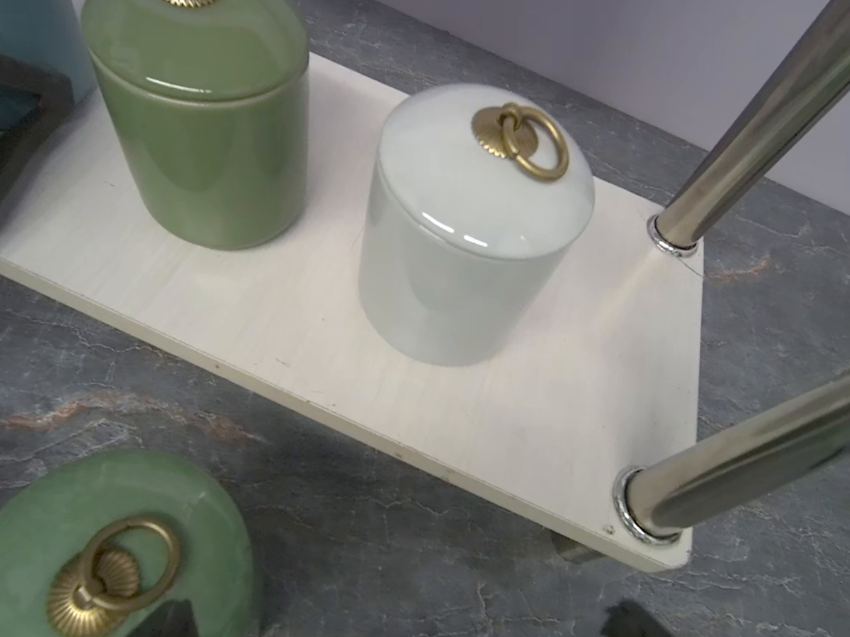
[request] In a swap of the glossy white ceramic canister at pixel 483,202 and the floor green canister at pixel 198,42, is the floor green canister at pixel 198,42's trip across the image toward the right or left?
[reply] right
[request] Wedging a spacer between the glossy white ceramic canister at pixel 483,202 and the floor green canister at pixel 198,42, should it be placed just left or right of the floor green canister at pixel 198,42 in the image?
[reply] right
